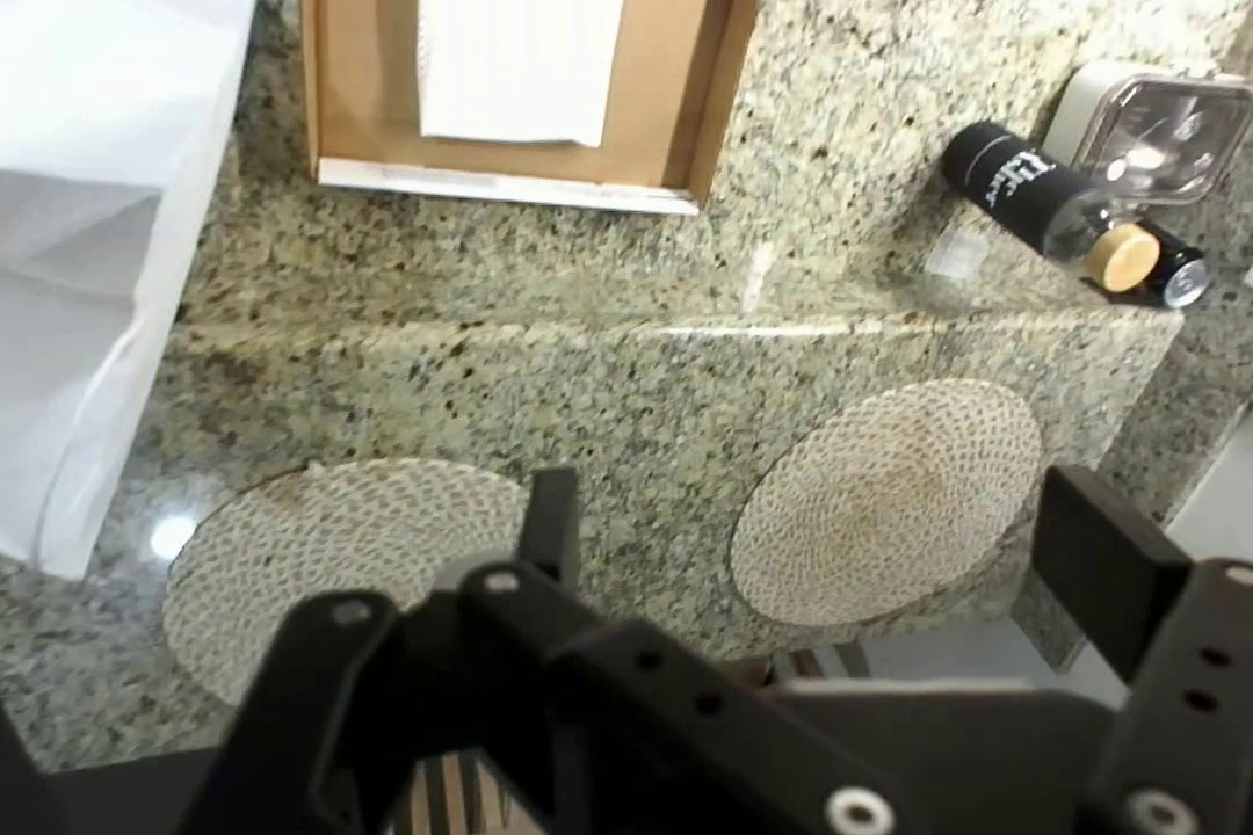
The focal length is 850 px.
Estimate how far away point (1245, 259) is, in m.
0.837
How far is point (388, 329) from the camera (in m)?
0.654
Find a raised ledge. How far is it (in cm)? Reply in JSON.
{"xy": [627, 430], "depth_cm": 76.8}
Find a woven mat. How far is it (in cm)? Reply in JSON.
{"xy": [888, 505], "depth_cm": 94.4}
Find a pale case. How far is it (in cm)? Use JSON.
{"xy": [1166, 133], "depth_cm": 81.7}
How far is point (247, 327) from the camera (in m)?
0.630
